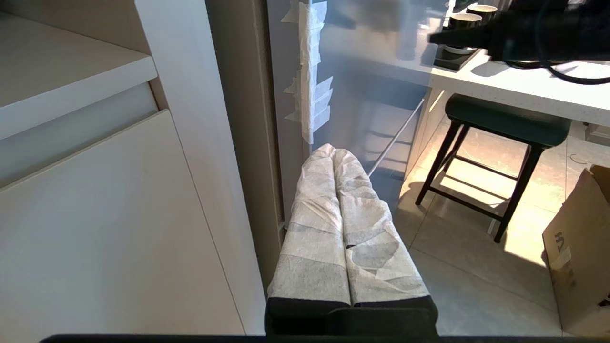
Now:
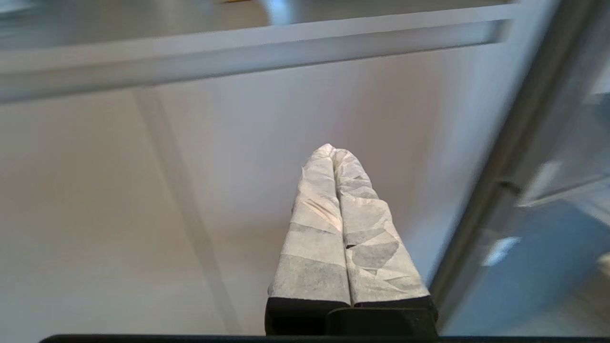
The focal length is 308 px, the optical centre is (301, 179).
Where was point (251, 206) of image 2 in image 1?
[179, 231]
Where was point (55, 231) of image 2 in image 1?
out of view
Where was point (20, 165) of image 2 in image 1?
out of view
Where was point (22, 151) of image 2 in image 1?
out of view
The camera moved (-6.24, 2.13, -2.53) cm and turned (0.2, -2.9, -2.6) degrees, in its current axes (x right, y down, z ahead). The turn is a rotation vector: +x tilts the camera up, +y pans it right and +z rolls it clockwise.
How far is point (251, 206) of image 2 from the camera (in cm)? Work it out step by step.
Match in image 1: (179, 231)
Lens distortion: small
Without the rotation = (179, 231) rotated by (-0.2, 2.9, 2.6) degrees = (194, 226)
Shift in x = 194 - 251 = -57 px
Pixels from centre = 194 - 301 = -107 px
Depth = (focal length * move right - pixels from centre * move ahead) / shift = (308 * (-6.24) - (-107) * (-2.53)) / (-57) = (-1921.92 - 270.71) / (-57) = -2192.63 / (-57) = 38.5 cm
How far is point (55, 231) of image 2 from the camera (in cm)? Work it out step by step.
Match in image 1: out of view, so can't triangulate
Estimated depth ≈ 32.2 cm
